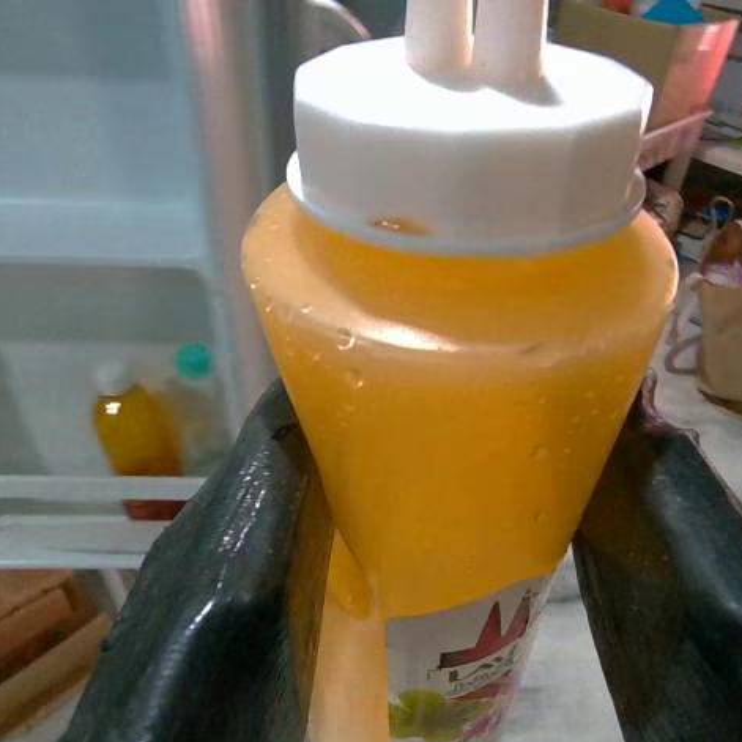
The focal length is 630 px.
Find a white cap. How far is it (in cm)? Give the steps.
Pixel: (419, 103)
Edge pixels: (296, 127), (643, 127)
Size in the image = 643 - 296 = 347 px
True size ~ 3.4 cm
Distance = focal length * true size / size in the image = 630 * 3.4 / 347 = 6.2 cm
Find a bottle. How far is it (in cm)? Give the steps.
Pixel: (460, 274)
Edge pixels: (292, 399), (652, 348)
Size in the image = sqrt((652 - 292)**2 + (399 - 348)**2) = 364 px
True size ~ 3.7 cm
Distance = focal length * true size / size in the image = 630 * 3.7 / 364 = 6.4 cm
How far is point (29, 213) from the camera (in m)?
0.440
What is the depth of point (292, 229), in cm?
6.6
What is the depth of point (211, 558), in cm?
5.8
